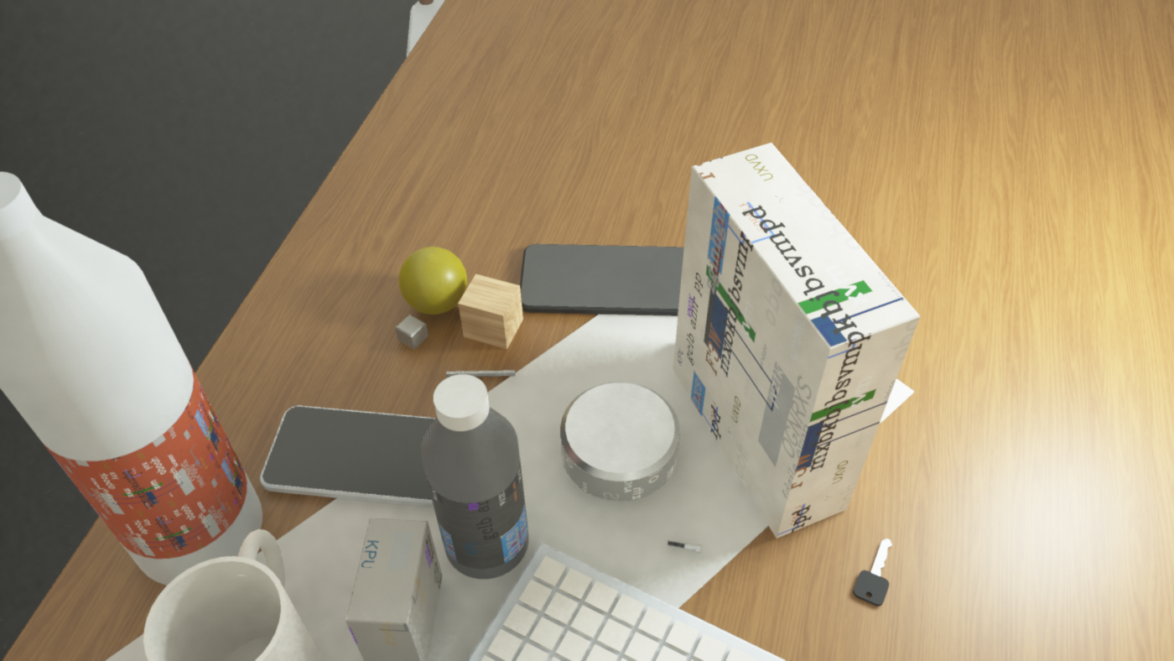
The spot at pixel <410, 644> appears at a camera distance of 58.4 cm.
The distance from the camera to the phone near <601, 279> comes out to 82.5 cm.
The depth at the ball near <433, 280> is 77.3 cm.
